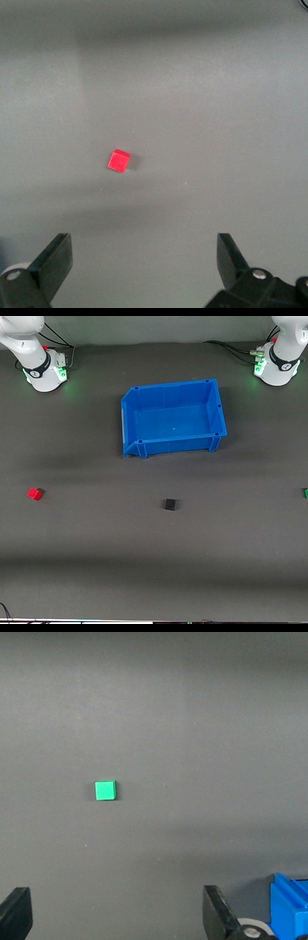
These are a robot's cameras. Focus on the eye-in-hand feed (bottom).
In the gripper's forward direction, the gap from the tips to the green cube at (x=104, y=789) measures 41.7 cm.
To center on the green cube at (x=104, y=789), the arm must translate left.
